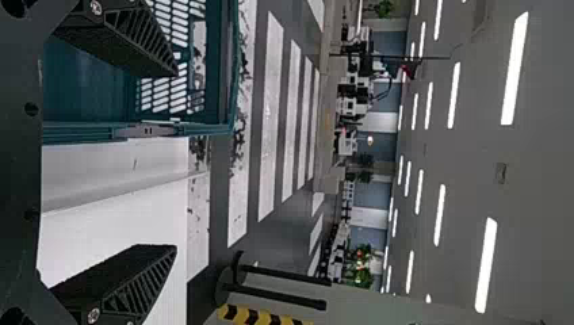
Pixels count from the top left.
Weighing the surface at (416, 197) against the surface at (76, 183) for camera distance, the nearer is the surface at (76, 183).
The estimated depth of the surface at (134, 148) from the camera is 0.45 meters.
The surface at (153, 140) and the surface at (401, 117) are 13.86 meters apart.
In this image, the depth of the surface at (326, 243) is roughly 10.46 meters.
